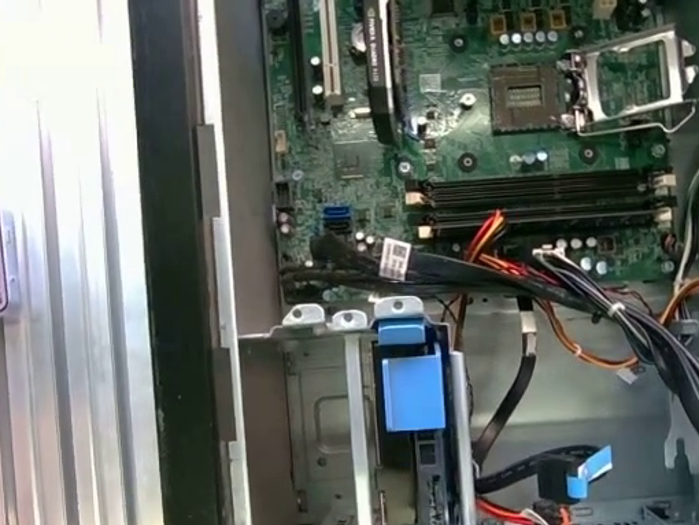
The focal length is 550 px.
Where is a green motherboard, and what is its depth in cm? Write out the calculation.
Position in the image: (481, 89)
Endpoints: (273, 141), (666, 141)
Size in pixels = 666 - 273 = 393 px
True size ~ 24.2 cm
Depth = focal length * true size / size in pixels = 550 * 24.2 / 393 = 33.9 cm
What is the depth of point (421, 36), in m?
0.34
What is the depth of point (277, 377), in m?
0.33
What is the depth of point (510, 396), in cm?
29.9
